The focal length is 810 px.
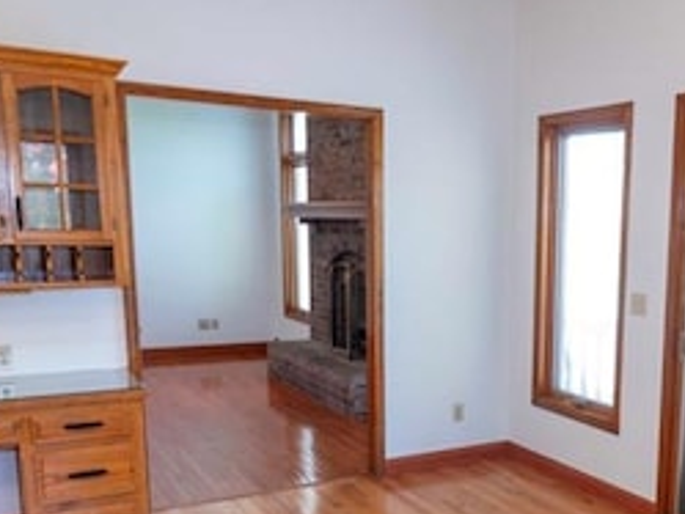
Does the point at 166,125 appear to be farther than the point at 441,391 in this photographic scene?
Yes

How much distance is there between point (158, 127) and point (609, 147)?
220 inches

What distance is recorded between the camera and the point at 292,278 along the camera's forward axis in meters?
9.13

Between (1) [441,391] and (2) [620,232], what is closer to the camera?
(2) [620,232]

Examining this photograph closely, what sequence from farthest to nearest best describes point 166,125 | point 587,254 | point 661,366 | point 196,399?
point 166,125 → point 196,399 → point 587,254 → point 661,366

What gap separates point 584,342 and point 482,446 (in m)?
1.04

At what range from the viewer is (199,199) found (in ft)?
29.9

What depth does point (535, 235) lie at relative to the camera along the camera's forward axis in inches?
194

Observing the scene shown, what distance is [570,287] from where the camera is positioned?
4721 millimetres

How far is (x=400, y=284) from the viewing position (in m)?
4.89

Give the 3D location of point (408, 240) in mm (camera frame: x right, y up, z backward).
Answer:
(411, 87, -4897)

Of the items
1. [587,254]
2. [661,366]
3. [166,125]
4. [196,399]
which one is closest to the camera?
[661,366]

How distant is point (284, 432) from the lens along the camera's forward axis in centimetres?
598

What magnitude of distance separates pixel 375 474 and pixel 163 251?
15.4 ft

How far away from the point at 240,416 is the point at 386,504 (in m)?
2.39

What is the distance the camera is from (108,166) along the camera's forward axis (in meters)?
3.96

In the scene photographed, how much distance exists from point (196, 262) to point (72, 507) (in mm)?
5468

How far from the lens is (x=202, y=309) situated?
9121mm

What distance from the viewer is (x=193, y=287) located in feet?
29.8

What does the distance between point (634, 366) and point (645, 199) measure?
87 centimetres

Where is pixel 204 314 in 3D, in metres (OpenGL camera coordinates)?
(-1.38, -0.66, -9.13)

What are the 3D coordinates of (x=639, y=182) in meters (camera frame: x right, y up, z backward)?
(1.52, 0.39, -4.02)
